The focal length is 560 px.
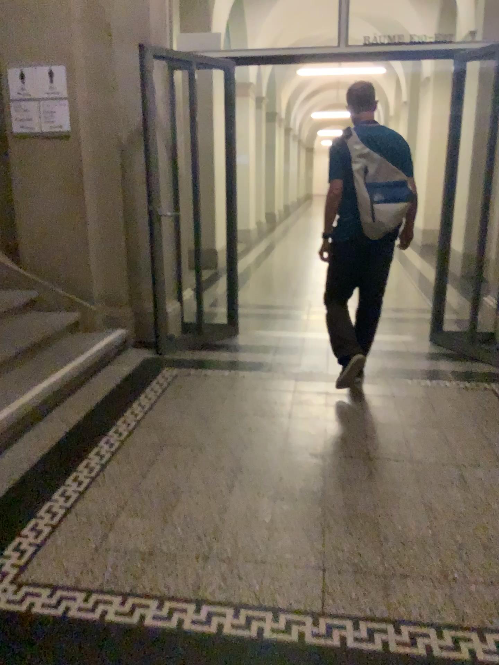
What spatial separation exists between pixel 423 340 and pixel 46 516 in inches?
124

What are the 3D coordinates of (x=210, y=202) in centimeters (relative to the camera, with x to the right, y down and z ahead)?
(-31, -101, 459)

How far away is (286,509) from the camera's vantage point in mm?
2207

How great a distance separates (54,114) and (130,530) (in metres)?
3.01

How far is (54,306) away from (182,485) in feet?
7.45

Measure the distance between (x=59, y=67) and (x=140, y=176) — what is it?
0.90 metres

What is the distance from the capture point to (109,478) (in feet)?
8.00

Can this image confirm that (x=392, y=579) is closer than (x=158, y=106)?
Yes

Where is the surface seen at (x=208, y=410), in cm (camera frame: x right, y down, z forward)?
(-23, 48, 313)

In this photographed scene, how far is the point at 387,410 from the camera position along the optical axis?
314 cm

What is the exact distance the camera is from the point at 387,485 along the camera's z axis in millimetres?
2373

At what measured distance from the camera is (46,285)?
164 inches

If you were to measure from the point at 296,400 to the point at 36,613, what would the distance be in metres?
1.89

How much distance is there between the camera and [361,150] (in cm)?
314

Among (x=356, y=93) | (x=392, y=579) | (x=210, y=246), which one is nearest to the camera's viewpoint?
(x=392, y=579)

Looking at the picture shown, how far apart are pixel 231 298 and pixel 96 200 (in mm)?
1345

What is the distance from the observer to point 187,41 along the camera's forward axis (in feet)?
14.7

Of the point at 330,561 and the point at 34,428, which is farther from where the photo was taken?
the point at 34,428

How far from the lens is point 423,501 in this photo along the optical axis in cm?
226

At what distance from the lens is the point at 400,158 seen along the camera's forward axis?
3164mm

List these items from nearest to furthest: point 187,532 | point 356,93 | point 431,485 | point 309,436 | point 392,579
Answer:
point 392,579, point 187,532, point 431,485, point 309,436, point 356,93

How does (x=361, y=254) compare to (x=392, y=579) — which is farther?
(x=361, y=254)

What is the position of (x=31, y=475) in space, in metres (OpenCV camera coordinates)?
(-0.96, 0.66, 2.47)
